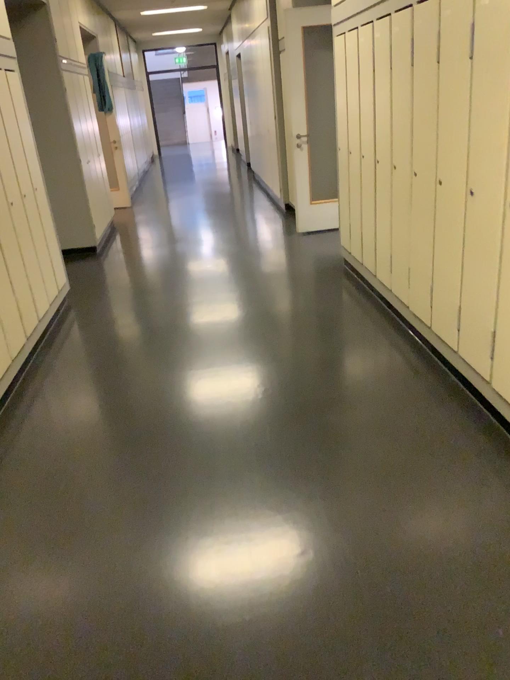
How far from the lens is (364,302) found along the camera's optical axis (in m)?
4.02

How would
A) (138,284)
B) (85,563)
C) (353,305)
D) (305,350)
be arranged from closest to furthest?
1. (85,563)
2. (305,350)
3. (353,305)
4. (138,284)

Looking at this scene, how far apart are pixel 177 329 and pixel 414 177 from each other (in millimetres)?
1812

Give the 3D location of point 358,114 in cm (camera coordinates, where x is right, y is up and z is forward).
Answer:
(72, 150, 388)

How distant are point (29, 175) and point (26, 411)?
5.53 feet

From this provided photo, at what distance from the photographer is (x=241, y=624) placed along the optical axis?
1.70 meters

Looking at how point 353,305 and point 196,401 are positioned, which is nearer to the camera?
point 196,401

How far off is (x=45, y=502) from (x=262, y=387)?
121 centimetres

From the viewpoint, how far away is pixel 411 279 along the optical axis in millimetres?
3254

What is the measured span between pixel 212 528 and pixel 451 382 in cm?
148

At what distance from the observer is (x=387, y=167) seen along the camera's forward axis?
3.40 meters

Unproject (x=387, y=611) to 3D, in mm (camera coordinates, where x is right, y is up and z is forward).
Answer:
(399, -829, 1687)

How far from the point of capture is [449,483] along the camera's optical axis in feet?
7.16

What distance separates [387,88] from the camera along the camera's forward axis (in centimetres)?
318

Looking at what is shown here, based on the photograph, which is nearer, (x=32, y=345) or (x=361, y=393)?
(x=361, y=393)

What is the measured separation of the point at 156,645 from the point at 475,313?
181 cm

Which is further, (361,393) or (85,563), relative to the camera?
(361,393)

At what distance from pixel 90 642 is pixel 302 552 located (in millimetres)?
716

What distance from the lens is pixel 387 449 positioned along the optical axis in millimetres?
2422

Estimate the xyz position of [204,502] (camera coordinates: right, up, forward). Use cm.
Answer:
(-19, -66, 222)

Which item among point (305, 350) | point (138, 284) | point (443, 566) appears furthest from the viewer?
point (138, 284)

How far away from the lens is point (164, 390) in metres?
3.09

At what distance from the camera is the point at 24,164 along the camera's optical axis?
3730mm
